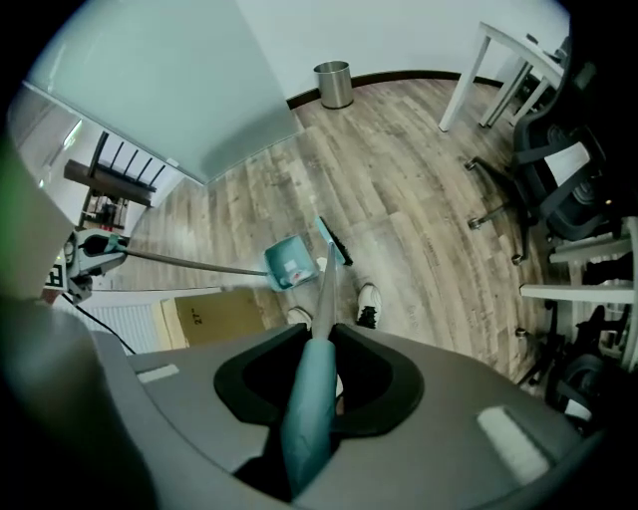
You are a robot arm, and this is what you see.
Operator: Say how far the dustpan at pixel (291, 264) is from the spot at (348, 195). [centimetres] Roughly is fine. Say it as you would aloud.
Robot: forty-six centimetres
Operator: How much distance separates the camera from the dustpan at pixel (291, 264)? [centimetres] Roughly is fine. Say it as you would aloud.
Robot: seventy-five centimetres
Operator: The spot at (227, 166) — depth? [centimetres] Roughly is fine. Say it as you would aloud.
Robot: ninety-four centimetres
Operator: For my depth test, please say which of the spot at (250, 232) and the spot at (451, 259) is the farther object.
Robot: the spot at (250, 232)
Operator: From the camera's viewpoint, is the spot at (445, 271) closer in than the spot at (254, 130)?
Robot: yep
Operator: Measure the straight-line distance from the spot at (250, 232) to the spot at (227, 166). [centimetres] Roughly is fine. Say it as you would aloud.
Robot: sixty-one centimetres
Operator: If I'm looking through this camera, how far away is the spot at (348, 195)? [centimetres] Roughly is fine. Say it as you would aloud.
Robot: seventy-four centimetres
